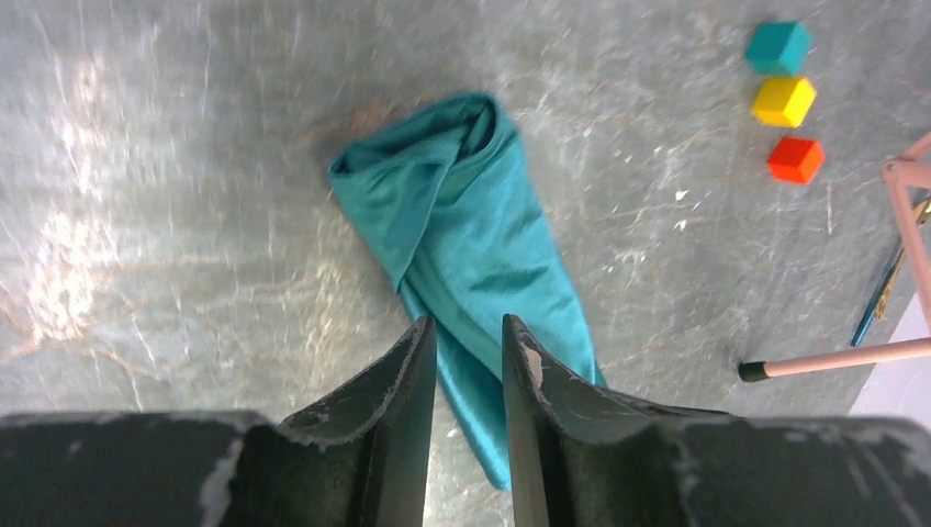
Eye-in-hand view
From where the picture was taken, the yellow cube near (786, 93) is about 0.322 metres away.
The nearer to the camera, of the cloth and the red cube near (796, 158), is the cloth.
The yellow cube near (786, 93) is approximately 0.036 metres in width.
